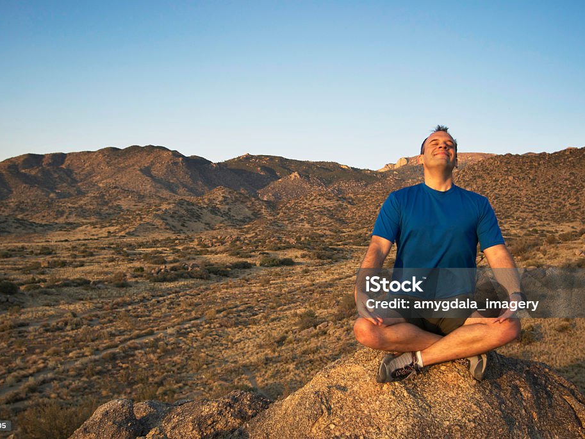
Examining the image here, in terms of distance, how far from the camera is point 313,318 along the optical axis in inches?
531

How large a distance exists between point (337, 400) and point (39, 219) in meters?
78.7

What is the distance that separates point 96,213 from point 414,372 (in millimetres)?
78938

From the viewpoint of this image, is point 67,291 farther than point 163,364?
Yes

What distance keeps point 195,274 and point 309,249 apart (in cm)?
1276

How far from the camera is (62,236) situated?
160 feet

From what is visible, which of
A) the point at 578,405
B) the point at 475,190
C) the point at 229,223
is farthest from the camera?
the point at 229,223

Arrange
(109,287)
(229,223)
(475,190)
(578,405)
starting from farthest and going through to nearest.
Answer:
1. (229,223)
2. (475,190)
3. (109,287)
4. (578,405)

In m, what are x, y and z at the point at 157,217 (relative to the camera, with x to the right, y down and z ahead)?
(-20.39, -0.28, 58.45)

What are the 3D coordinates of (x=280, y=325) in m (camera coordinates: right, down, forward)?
(-0.43, 3.72, 13.56)

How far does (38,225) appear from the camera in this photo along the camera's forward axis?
189ft

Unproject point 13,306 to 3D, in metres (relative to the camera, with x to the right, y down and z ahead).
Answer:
(-11.56, 3.59, 15.99)

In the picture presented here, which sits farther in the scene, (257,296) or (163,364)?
(257,296)

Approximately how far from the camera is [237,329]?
13615 millimetres

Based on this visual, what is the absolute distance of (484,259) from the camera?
56.1 ft

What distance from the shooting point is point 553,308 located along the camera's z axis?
9395 mm

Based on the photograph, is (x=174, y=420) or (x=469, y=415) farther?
(x=174, y=420)

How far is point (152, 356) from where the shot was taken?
11.3 metres

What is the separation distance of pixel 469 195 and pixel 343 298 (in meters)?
12.8

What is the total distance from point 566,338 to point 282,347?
22.7 ft

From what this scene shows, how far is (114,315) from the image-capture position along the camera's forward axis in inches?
618

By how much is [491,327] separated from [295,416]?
1847mm

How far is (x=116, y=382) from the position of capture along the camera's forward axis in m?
9.69
